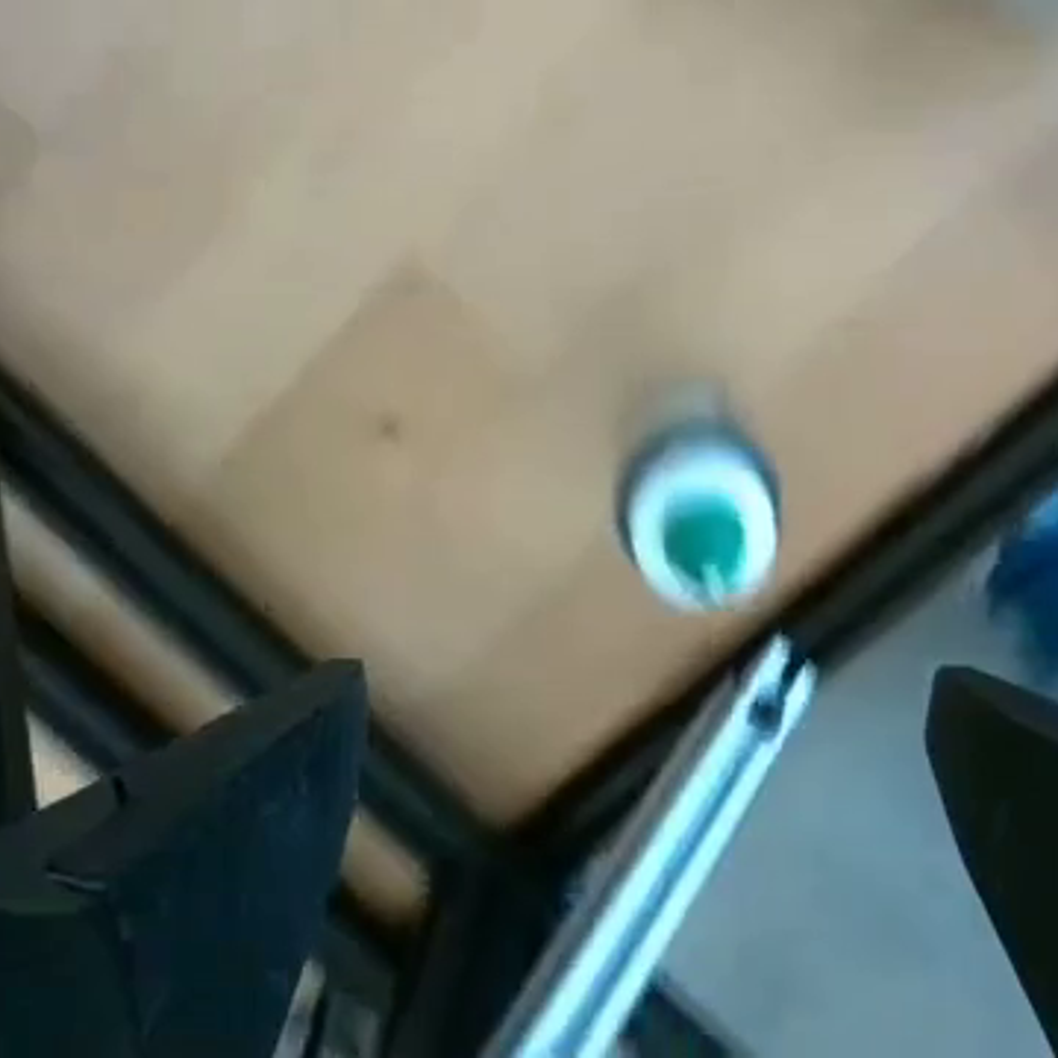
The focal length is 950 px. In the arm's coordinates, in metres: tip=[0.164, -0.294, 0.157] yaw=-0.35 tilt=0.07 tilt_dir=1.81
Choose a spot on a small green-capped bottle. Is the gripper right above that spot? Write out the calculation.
Small green-capped bottle: at (700, 530)
Where the gripper would land: (626, 525)
Gap right in the image ~ 0.014 m
Gap up in the image ~ 0.001 m
Image right, in the arm's axes = (cos(yaw), sin(yaw)) = (cos(-0.35), sin(-0.35)) = (0.939, -0.343)
Image up, in the arm's axes = (-sin(yaw), cos(yaw)) = (0.343, 0.939)
Move = gap right * image right + gap up * image up = 0.014 * (0.939, -0.343) + 0.001 * (0.343, 0.939) = (0.013, -0.004) m
New position = tip + move = (0.164, -0.294) + (0.013, -0.004) = (0.177, -0.298) m
Length of the move = sqrt(0.013**2 + (-0.004)**2) = 0.014 m
Lined up (within 0.02 m)? 0.014 < 0.02, so yes
